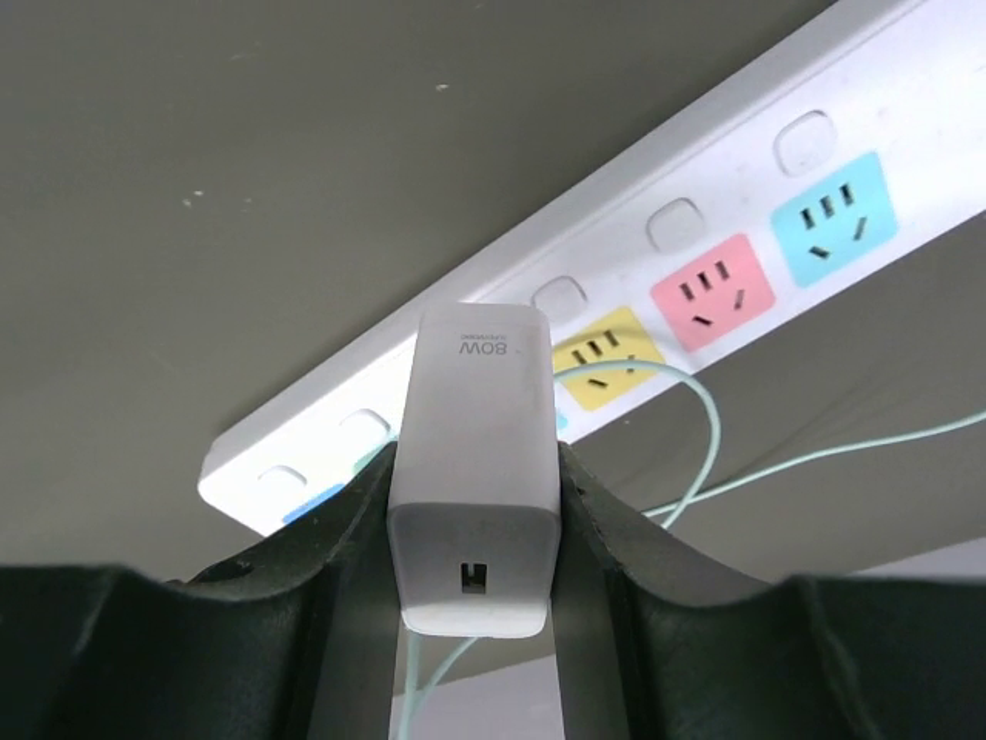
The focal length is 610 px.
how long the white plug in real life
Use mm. 74 millimetres.
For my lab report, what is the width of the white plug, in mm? 31 millimetres.
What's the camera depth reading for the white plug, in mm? 110 millimetres.
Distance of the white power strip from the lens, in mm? 175 millimetres.
